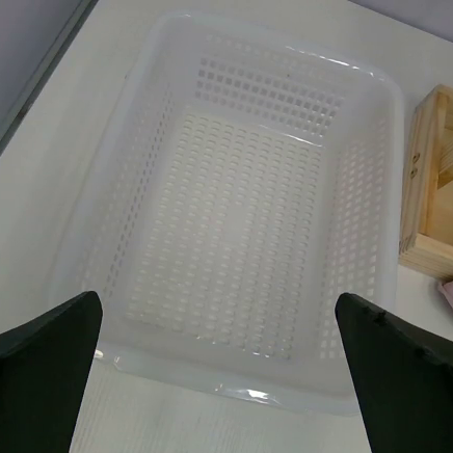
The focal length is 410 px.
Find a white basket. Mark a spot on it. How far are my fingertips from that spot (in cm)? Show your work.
Where the fingertips would meet: at (221, 305), depth ≈ 14.9 cm
White basket: at (240, 202), depth ≈ 45.2 cm
Ahead = object depth − fingertip depth = 45.2 − 14.9 = 30.3 cm
Right of the fingertips ≈ 1.7 cm
Down from the fingertips ≈ -7.6 cm
Distance = √(ahead² + right² + down²) = √(30.3² + 1.7² + (-7.6)²) = 31.3 cm
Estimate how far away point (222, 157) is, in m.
0.47
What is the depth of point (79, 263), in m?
0.31
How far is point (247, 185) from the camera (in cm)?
46.1
